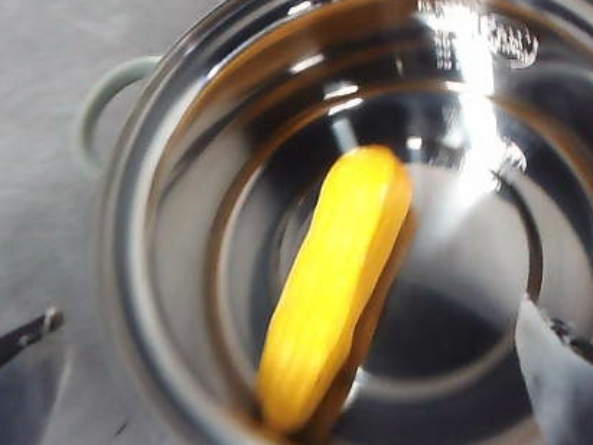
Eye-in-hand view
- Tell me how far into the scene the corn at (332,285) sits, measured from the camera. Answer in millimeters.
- roughly 292 millimeters
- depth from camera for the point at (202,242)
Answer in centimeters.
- roughly 31.6 centimeters
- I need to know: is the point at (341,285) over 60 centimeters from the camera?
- no
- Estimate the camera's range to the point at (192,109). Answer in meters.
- roughly 0.299 meters
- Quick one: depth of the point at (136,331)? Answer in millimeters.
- roughly 255 millimeters
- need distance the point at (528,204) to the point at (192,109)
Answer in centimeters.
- roughly 17.4 centimeters
